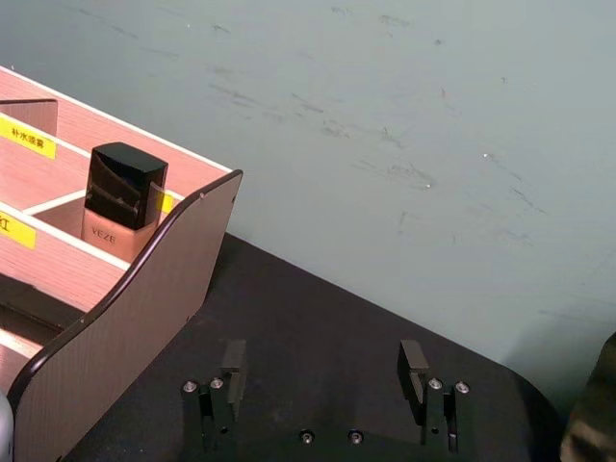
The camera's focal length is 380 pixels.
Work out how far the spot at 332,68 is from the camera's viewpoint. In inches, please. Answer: 15.4
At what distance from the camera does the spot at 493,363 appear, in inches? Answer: 17.0
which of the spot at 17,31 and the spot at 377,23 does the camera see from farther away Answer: spot at 17,31
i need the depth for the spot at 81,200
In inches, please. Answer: 10.1
